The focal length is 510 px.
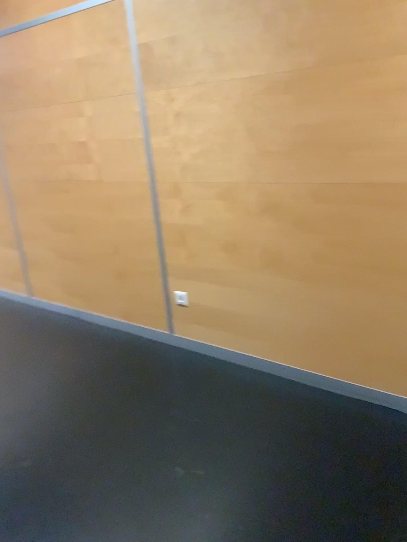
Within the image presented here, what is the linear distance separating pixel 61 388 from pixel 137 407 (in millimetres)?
532

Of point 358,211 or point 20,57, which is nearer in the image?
point 358,211

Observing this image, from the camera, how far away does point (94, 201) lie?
3331 millimetres

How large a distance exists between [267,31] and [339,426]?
1.80m

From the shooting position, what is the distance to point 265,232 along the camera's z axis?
2.57m

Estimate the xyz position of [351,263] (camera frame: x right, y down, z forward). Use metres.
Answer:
(0.68, -0.03, 2.33)

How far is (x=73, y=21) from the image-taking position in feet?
9.70

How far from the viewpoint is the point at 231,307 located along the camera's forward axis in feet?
9.41

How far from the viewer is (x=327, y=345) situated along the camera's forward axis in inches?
100

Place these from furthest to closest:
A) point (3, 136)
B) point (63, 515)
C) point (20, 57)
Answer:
1. point (3, 136)
2. point (20, 57)
3. point (63, 515)

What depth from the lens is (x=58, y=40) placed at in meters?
3.08

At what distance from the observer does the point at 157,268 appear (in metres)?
3.15

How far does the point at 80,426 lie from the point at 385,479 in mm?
1402

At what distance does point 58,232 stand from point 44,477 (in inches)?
76.4

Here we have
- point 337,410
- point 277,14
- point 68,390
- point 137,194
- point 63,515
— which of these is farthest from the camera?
point 137,194

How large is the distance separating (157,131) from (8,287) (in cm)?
232

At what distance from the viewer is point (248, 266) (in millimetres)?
2706

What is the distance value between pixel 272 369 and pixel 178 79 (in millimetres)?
1626

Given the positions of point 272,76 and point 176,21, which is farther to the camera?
point 176,21

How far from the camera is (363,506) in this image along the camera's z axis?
185cm

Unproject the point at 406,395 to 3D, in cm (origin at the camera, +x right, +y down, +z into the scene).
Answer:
(94, 57, 235)

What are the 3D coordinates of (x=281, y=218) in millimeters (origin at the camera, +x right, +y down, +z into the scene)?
(386, -259, 2486)

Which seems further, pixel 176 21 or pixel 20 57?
pixel 20 57
